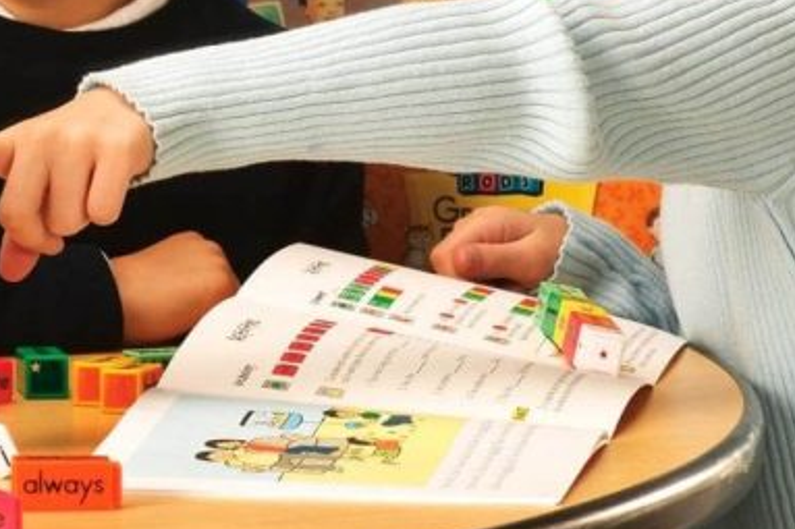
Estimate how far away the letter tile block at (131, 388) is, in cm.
170.1
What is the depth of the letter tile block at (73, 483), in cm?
155.3
